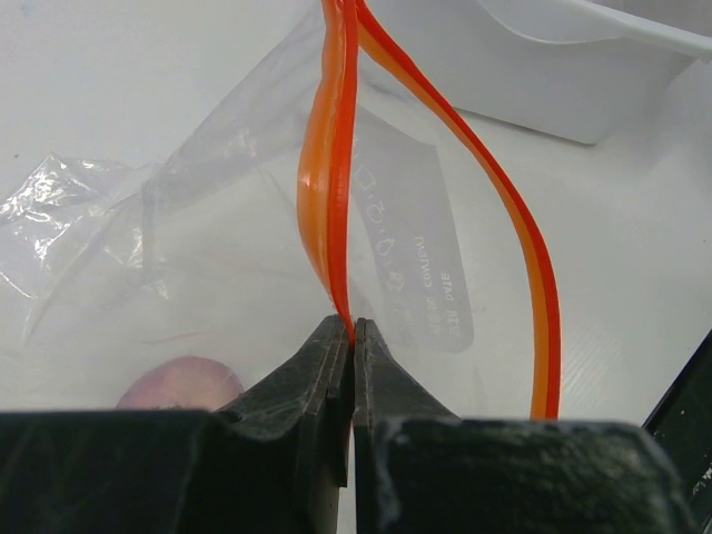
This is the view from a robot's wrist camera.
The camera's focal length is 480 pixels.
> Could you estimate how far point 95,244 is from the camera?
338 millimeters
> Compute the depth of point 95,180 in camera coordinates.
367 millimeters
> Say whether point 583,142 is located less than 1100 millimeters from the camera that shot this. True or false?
True
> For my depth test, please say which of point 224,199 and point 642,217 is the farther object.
Point 642,217
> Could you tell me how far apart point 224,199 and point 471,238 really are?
202 millimeters
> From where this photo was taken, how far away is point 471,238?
405 millimeters
